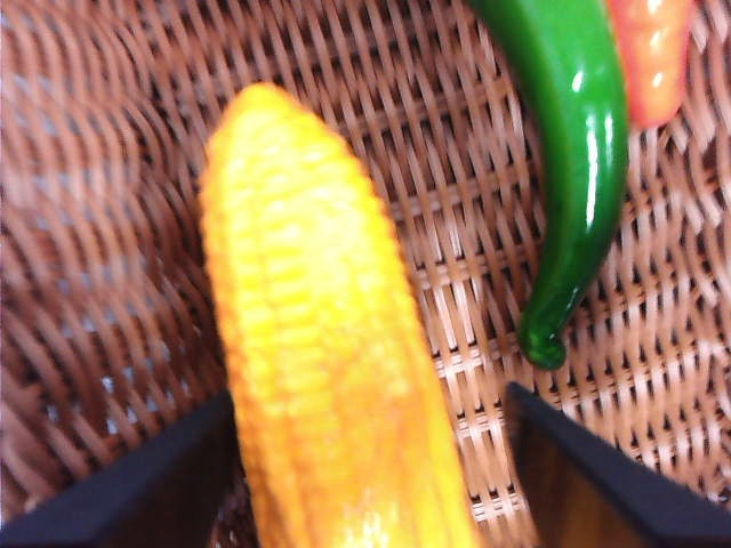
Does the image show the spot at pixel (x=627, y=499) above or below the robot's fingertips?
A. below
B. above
A
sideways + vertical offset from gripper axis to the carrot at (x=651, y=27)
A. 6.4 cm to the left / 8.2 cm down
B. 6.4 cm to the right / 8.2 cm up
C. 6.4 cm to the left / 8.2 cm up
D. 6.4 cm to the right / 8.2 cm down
B
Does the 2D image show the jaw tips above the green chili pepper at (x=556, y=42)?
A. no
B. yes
A
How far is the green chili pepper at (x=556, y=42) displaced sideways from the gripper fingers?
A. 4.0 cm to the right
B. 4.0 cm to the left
A
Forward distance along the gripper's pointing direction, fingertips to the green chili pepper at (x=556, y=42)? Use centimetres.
2.3 cm
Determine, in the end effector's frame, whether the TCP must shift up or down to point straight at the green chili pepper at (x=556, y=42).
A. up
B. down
A
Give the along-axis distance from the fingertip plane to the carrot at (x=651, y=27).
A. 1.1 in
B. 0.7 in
A
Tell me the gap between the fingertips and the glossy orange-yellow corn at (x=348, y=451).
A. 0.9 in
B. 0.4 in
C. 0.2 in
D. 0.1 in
A
